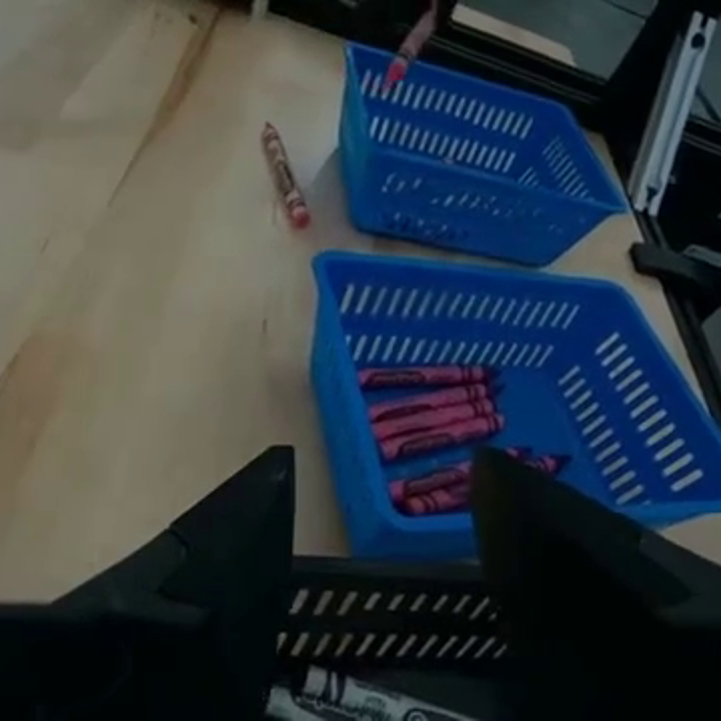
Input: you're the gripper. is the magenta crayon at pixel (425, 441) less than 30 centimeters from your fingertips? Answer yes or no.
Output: yes
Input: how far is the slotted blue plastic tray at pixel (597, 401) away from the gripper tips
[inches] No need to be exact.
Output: 9 inches in a straight line.
